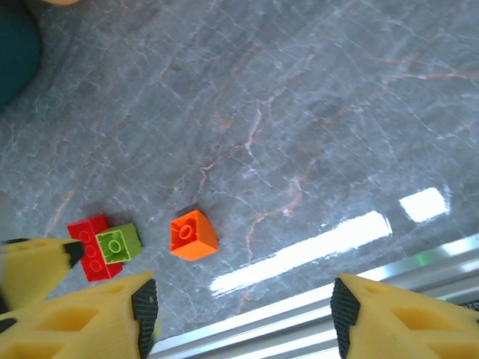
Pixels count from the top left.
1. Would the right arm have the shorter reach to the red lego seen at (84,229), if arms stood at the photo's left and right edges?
no
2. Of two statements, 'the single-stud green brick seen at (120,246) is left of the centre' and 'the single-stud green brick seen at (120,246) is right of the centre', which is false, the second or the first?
the second
